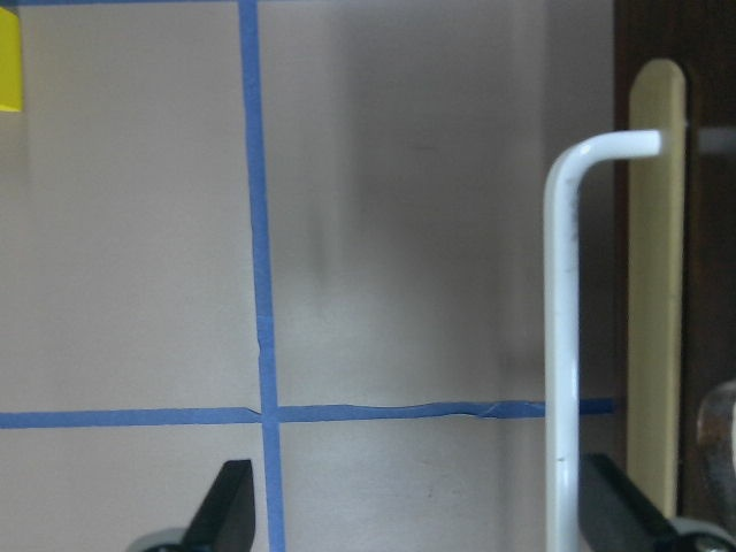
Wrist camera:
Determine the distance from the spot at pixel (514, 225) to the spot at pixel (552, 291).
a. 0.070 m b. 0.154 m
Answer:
b
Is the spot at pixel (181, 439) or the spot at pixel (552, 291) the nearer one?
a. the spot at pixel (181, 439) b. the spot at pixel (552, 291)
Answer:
b
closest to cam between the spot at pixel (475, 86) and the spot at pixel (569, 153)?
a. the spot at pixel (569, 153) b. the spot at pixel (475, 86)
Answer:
a
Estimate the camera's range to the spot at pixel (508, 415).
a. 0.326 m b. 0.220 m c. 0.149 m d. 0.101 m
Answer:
a
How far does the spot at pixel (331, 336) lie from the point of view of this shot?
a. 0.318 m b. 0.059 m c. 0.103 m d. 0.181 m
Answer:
a
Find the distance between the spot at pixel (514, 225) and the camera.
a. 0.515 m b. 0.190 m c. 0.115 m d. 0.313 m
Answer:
d
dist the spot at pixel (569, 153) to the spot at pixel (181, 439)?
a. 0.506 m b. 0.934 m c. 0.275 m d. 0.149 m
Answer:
c
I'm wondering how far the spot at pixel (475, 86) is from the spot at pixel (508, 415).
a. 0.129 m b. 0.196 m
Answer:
b
